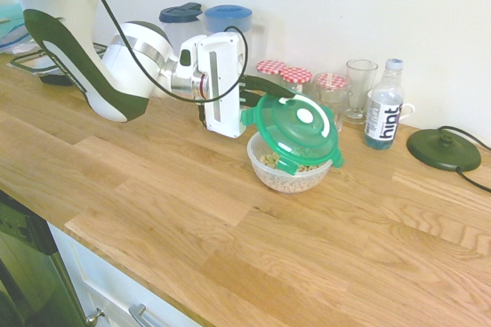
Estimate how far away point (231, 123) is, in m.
0.67
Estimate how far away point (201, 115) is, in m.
0.71
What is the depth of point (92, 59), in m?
0.47
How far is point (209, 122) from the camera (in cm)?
68.9
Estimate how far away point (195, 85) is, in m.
0.64
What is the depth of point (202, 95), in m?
0.65
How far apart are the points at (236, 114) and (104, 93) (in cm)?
23.6
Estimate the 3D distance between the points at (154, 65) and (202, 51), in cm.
8.6
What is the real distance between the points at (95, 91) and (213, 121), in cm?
23.4
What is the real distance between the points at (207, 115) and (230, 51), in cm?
14.9
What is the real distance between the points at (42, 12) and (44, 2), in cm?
1.5
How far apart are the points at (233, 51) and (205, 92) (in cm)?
10.2
